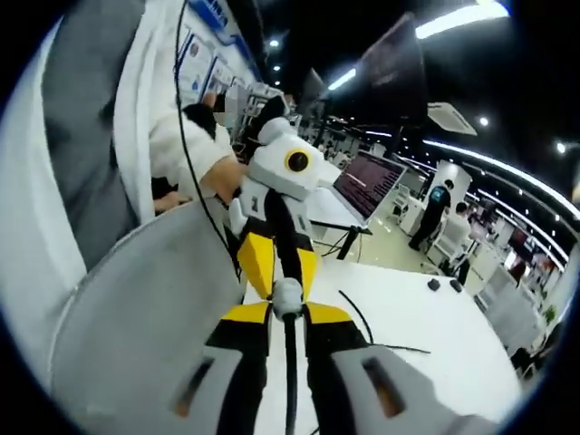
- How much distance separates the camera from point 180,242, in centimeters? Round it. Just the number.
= 24
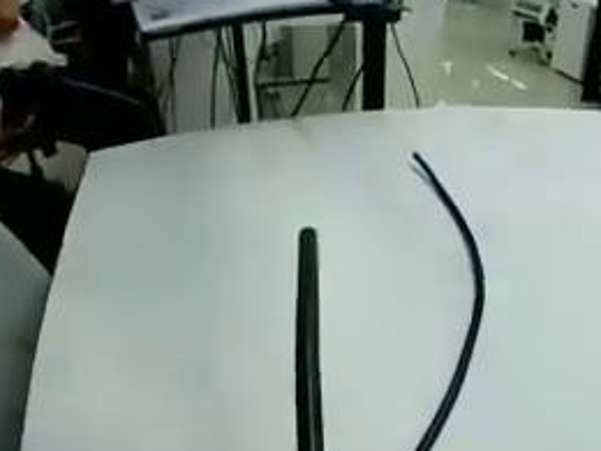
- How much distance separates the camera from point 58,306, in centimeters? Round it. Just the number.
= 31
